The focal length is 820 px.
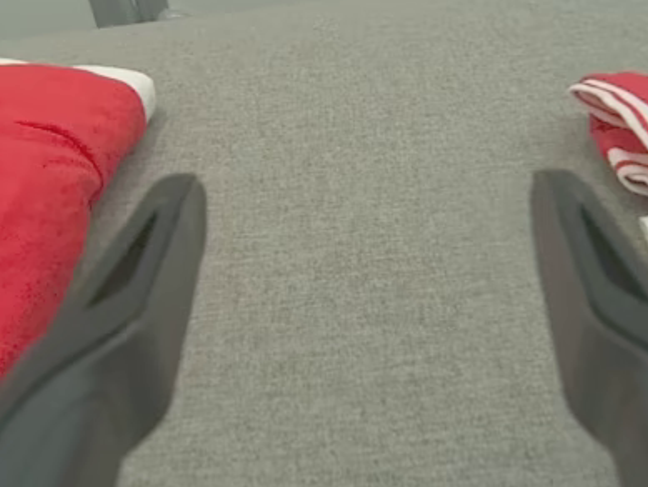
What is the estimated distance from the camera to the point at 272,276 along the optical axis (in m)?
0.27

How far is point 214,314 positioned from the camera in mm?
261

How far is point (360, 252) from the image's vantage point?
0.27 meters

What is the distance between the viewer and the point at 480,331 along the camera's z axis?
0.802ft

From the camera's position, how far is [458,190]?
0.29 m

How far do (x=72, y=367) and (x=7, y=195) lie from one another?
189mm

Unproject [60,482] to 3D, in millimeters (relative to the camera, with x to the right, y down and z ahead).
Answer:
(-22, 20, 73)

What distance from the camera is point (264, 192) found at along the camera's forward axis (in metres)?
0.30

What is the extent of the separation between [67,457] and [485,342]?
18.1cm

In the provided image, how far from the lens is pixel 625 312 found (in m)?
0.08

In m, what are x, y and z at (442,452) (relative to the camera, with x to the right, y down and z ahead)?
(0.030, 0.053, 0.218)

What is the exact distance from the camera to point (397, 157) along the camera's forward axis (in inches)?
12.26

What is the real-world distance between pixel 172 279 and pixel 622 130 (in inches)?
8.85

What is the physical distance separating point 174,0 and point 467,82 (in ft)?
1.60

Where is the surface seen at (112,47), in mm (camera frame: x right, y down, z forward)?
(-113, -105, 432)

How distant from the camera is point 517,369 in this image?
23.4cm
